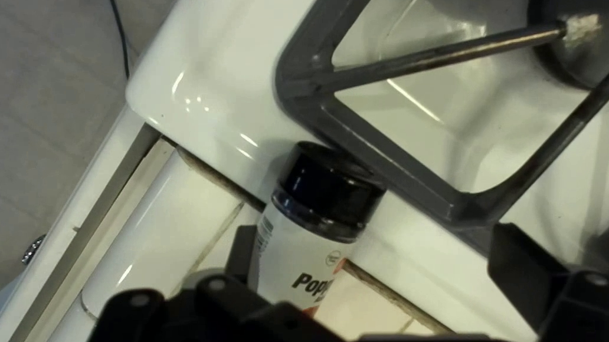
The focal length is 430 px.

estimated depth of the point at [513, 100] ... 9.1 in
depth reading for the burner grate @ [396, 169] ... 8.3 in
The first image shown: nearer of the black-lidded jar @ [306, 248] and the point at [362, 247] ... the black-lidded jar @ [306, 248]
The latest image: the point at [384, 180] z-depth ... 8.4 in
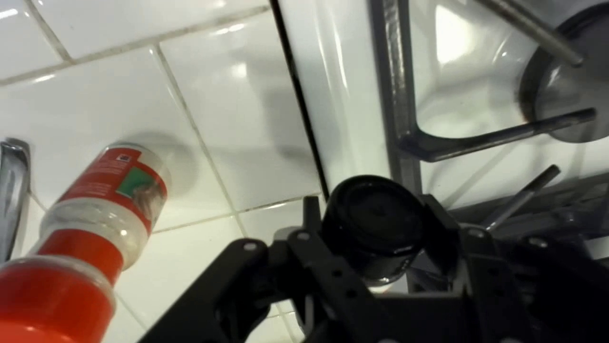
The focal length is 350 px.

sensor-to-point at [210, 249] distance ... 9.5 in
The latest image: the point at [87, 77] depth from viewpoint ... 6.9 in
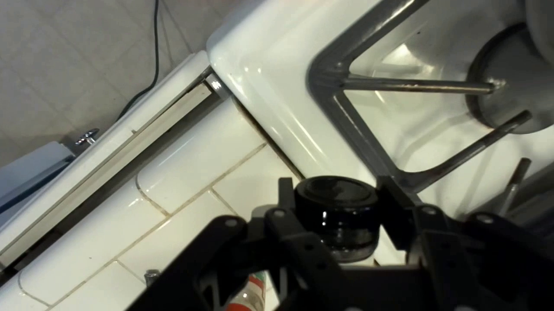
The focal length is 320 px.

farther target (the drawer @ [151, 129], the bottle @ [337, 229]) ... the drawer
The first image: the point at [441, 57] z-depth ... 6.7 in
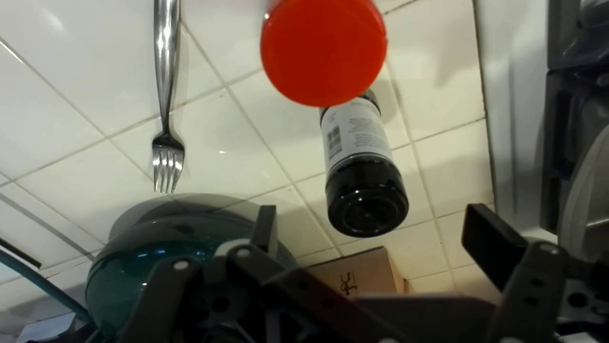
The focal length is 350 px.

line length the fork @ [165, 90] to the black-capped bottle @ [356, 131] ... 5.4 in
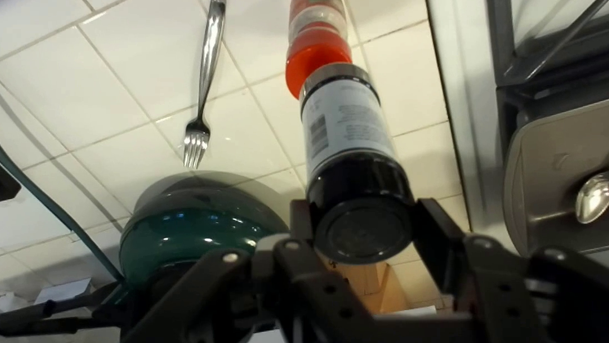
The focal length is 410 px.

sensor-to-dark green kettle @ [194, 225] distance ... 16.8 in
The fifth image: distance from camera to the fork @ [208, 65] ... 14.5 in
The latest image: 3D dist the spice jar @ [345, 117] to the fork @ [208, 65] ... 8.8 in
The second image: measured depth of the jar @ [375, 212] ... 6.0 in
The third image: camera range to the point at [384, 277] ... 3.6 in
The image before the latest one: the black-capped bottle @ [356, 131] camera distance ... 8.3 in
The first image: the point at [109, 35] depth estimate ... 42.1 in
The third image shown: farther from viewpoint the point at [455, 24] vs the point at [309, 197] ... the point at [455, 24]
